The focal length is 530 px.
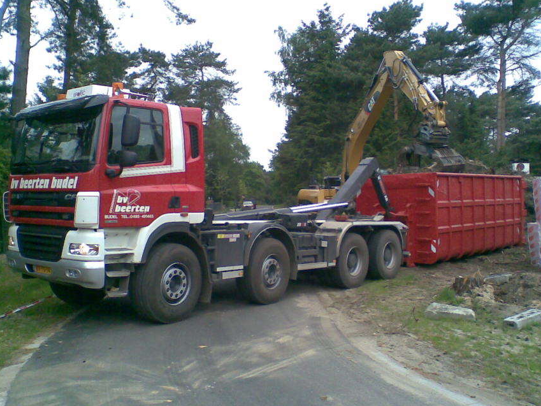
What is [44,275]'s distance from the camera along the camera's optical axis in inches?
284

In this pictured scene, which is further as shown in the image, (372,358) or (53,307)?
(53,307)

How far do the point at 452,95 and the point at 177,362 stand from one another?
35.2 metres

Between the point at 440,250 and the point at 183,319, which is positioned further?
the point at 440,250

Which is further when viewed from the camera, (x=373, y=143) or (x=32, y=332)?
(x=373, y=143)

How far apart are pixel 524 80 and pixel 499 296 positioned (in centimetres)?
2636

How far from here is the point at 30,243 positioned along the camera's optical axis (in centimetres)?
748

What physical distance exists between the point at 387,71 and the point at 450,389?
448 inches

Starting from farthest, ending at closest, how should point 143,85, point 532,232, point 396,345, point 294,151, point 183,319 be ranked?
point 294,151 > point 143,85 > point 532,232 > point 183,319 > point 396,345

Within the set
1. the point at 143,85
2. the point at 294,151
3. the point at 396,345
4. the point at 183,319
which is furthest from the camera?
the point at 294,151

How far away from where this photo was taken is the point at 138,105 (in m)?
7.40

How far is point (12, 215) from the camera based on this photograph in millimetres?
7865

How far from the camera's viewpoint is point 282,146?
4159 cm

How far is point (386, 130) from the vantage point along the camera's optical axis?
35.9 meters

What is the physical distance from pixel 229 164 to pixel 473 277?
145 feet

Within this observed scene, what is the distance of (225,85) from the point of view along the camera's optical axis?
1721 inches

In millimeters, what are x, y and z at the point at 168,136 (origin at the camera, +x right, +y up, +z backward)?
(-1483, 973, -7722)

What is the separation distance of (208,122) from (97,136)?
133ft

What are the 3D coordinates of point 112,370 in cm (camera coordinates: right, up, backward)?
(-170, -180, -570)

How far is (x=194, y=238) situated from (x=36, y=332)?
2501mm

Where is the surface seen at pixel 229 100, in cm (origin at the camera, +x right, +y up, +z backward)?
(-353, 875, -4522)

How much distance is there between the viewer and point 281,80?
43194mm

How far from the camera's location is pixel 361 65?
111 feet
